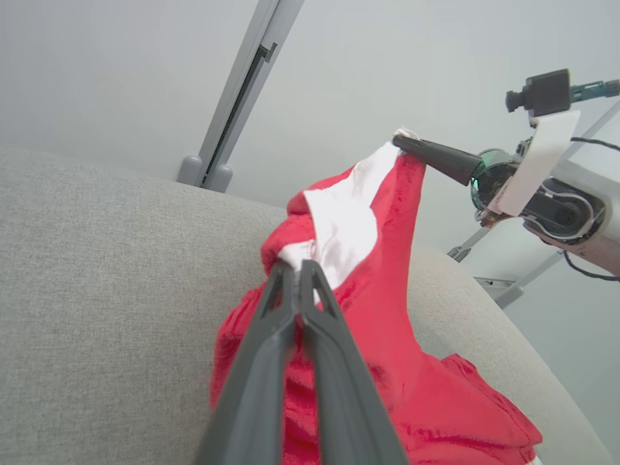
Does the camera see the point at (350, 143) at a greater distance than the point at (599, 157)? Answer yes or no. No.
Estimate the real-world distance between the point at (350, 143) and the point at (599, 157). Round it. About 93 centimetres.
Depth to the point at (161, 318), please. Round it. About 22 centimetres.
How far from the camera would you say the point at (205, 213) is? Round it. About 35 centimetres.
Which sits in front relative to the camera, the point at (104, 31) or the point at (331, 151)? The point at (104, 31).
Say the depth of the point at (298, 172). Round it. About 82 centimetres.
